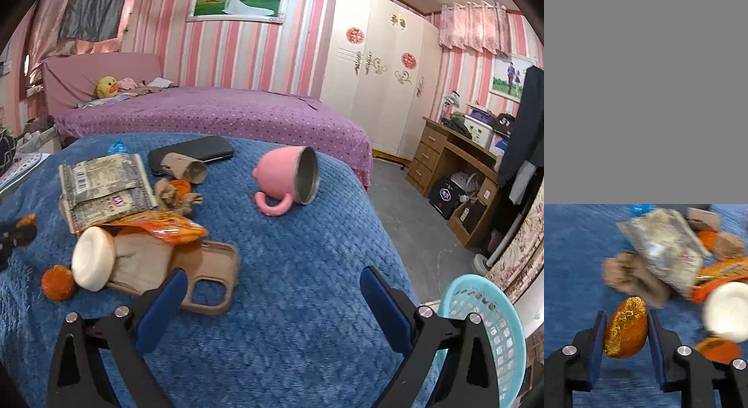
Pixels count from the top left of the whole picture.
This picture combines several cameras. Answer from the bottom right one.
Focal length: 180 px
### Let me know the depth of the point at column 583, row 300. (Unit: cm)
Approximately 19 centimeters.

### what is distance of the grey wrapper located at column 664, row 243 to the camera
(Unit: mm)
199 millimeters from the camera.

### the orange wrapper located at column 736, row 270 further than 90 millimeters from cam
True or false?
true

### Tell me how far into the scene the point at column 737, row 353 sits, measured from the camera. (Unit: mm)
Depth: 144 millimeters.

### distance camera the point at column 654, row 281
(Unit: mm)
Depth: 174 millimeters.

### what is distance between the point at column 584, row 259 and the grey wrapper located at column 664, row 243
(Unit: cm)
11 centimeters

